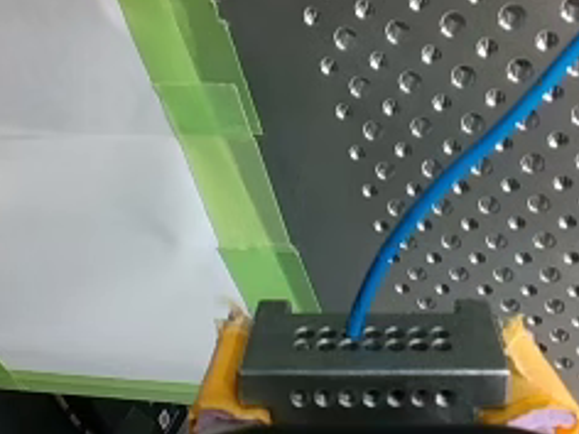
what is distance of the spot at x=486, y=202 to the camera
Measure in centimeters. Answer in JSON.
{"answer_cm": 30.5}
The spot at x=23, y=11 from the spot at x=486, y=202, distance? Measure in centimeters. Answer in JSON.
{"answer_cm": 21.1}
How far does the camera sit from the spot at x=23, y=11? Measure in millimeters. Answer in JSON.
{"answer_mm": 327}
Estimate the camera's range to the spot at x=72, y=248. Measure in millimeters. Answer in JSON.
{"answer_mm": 434}
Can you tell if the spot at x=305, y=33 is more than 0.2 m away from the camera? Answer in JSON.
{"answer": true}
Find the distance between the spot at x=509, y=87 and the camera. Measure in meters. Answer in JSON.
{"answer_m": 0.263}
